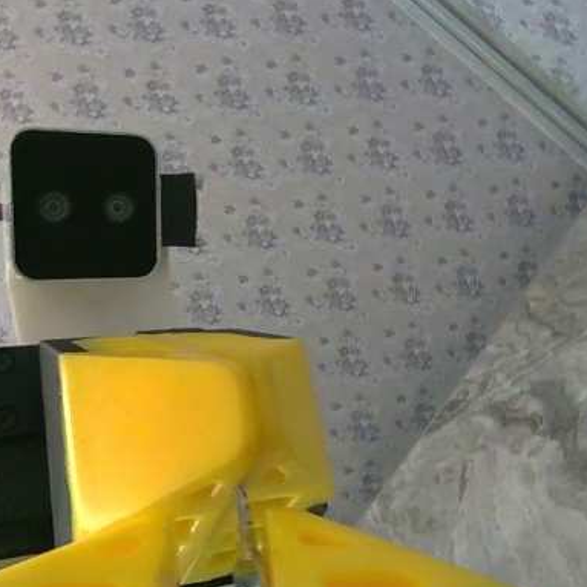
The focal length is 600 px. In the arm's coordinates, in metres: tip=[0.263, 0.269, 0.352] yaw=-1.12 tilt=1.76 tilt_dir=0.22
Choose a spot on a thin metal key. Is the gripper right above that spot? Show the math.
Thin metal key: at (250, 577)
Where the gripper would land: (220, 539)
Error right in the image ≈ -0.001 m
Error up in the image ≈ -0.004 m
Image right, in the arm's axes = (cos(yaw), sin(yaw)) = (cos(-1.12), sin(-1.12)) = (0.436, -0.900)
Image up, in the arm's axes = (-sin(yaw), cos(yaw)) = (0.900, 0.436)
Move = error right * image right + error up * image up = -0.001 * (0.436, -0.900) + (-0.004) * (0.900, 0.436) = (-0.004, -0.001) m
New position = tip + move = (0.263, 0.269) + (-0.004, -0.001) = (0.259, 0.268) m
Length of the move = sqrt((-0.004)^2 + (-0.001)^2) = 0.004 m
Lined up (within 0.02 m)? 0.004 < 0.02, so yes
